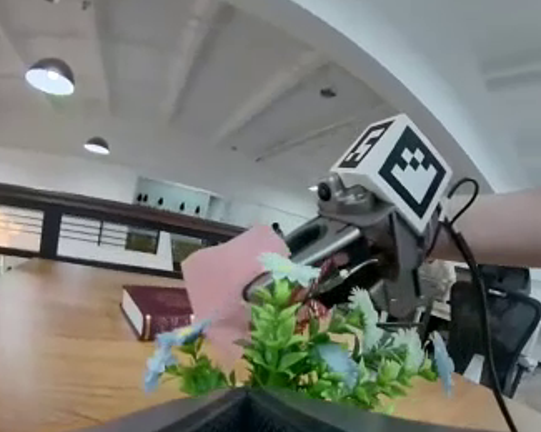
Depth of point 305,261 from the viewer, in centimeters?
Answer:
Point 305,261 sits about 18.1 centimeters away.
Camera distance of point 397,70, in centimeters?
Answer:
Depth: 144.3 centimeters.
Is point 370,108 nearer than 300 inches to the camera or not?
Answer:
yep
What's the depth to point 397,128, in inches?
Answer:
7.0 inches.
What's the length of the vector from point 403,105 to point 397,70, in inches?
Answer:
About 10.9 inches apart.
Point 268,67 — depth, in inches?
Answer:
Close to 136.7 inches.
